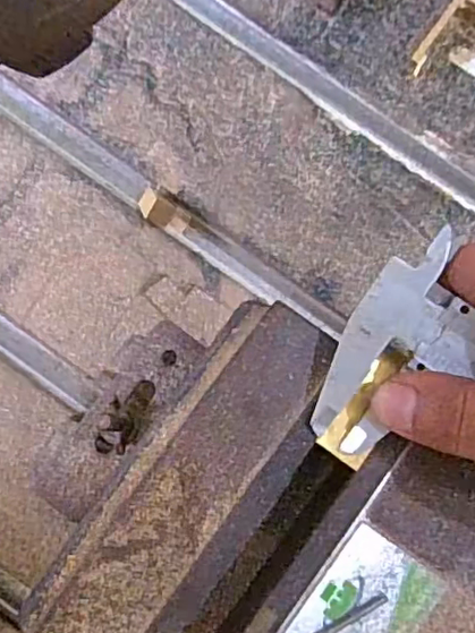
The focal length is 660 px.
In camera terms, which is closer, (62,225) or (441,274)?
(441,274)

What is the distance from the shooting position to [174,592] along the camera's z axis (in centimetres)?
20.4

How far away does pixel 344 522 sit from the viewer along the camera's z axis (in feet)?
0.686

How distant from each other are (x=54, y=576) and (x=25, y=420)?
0.121 m

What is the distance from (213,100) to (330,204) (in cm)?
8.1

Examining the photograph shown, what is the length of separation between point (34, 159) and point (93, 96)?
0.143 feet

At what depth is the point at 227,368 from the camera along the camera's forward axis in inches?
8.65

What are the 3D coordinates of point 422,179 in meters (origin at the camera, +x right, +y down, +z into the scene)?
(0.094, -0.068, 0.345)

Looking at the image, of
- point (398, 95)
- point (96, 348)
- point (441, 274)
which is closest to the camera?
point (441, 274)

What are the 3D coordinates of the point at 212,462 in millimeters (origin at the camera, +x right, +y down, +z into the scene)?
(-8, 49, 213)

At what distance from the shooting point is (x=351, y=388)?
0.677 feet

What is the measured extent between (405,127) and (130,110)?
5.54 inches

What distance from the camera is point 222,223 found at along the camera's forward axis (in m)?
0.338

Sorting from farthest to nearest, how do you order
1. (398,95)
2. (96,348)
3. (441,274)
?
(398,95) > (96,348) > (441,274)

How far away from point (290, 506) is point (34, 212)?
0.207m

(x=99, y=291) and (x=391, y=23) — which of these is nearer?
(x=99, y=291)

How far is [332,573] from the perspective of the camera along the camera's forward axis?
20.6 cm

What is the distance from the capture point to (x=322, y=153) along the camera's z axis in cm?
34.6

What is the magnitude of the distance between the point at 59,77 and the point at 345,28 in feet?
0.489

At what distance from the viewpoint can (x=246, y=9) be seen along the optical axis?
36.0 cm

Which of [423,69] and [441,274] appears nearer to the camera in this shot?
[441,274]

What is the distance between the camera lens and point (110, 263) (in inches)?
13.05

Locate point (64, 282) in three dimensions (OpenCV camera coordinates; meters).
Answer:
(-0.086, -0.016, 0.329)
